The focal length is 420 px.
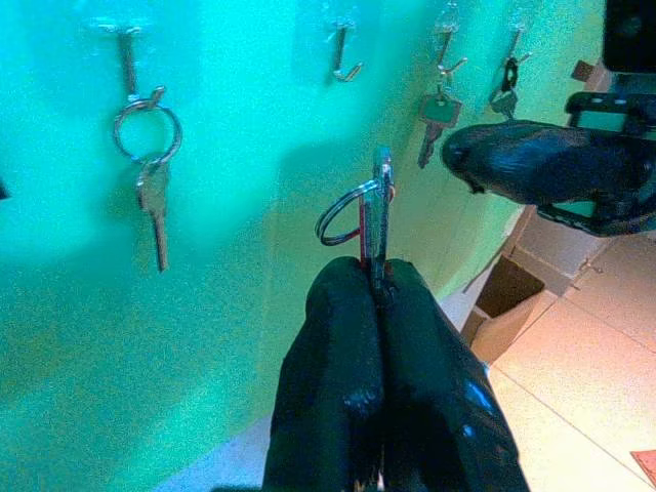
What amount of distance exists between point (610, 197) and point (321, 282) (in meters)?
0.15

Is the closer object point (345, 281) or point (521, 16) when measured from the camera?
point (345, 281)

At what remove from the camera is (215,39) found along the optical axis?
0.411 feet

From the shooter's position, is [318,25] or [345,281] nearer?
[345,281]

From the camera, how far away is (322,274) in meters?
0.09

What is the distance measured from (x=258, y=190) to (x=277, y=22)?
0.06m

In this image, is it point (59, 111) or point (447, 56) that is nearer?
point (59, 111)

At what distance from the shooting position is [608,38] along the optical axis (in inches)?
7.11

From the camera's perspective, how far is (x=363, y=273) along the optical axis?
88mm

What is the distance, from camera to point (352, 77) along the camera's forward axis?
0.575ft

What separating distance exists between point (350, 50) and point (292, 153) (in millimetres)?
47

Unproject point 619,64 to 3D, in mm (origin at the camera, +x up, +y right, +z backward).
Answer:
(78, 124, -180)

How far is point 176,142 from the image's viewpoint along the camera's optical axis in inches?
5.14

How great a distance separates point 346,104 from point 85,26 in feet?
0.35

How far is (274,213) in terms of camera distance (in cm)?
18.6

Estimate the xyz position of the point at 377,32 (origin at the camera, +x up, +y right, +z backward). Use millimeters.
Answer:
(88, 19, -172)

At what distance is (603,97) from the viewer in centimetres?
18.2

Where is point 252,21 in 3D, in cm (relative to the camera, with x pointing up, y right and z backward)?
(7.1, -2.5, -13.1)

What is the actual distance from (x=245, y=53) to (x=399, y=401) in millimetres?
118

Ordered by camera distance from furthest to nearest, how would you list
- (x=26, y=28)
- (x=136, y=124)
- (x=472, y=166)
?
(x=472, y=166) > (x=136, y=124) > (x=26, y=28)

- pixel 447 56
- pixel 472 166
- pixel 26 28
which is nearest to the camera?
pixel 26 28

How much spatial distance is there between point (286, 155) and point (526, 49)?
0.675 ft

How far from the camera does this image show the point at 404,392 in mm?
62
